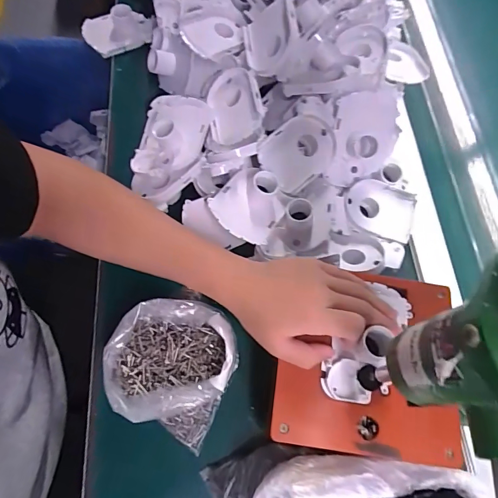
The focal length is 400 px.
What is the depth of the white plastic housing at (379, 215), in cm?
45.5
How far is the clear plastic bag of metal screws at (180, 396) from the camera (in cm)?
35.8
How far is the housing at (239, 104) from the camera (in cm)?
45.5
